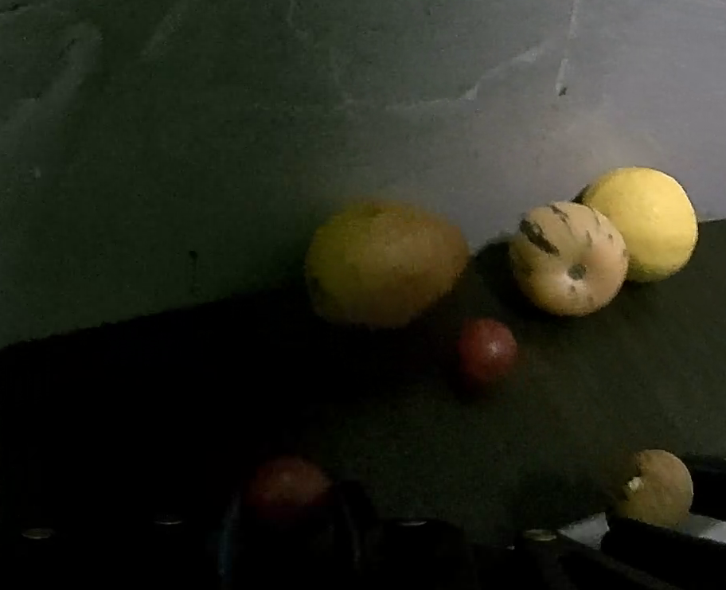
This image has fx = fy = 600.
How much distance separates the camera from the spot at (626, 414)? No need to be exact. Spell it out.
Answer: twenty-three centimetres
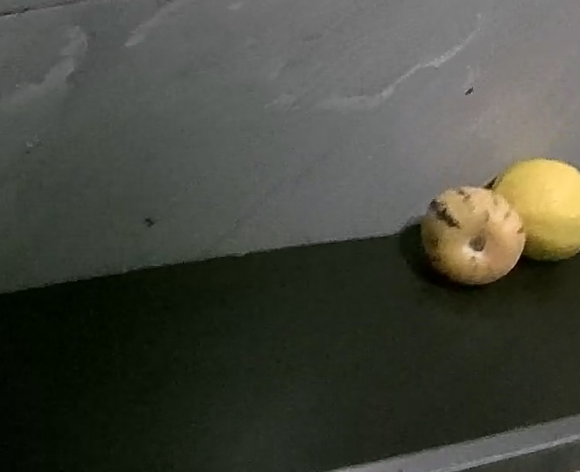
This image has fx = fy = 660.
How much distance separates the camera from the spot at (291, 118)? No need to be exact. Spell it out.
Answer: thirty centimetres
